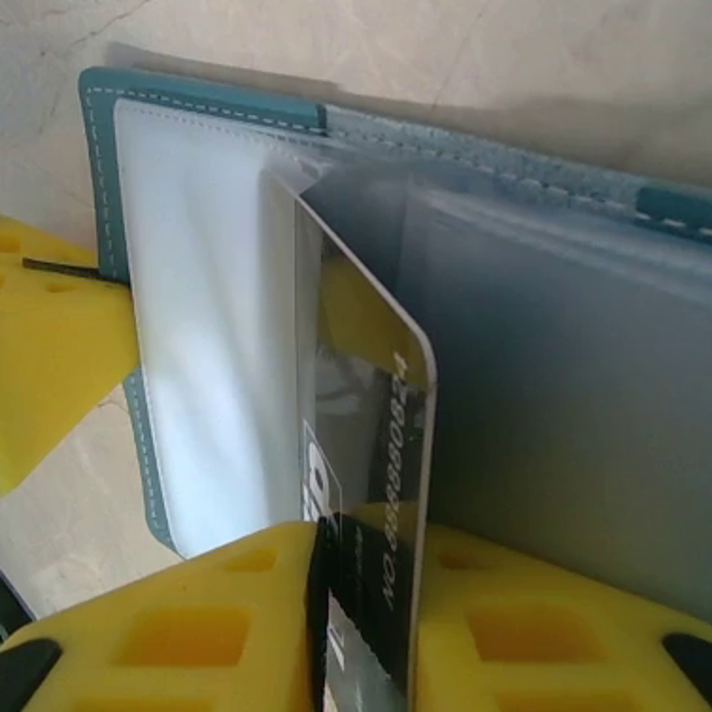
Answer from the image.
- hand-cam up/down offset from the gripper axis to the thin credit card located at (x=367, y=372): up by 32 mm
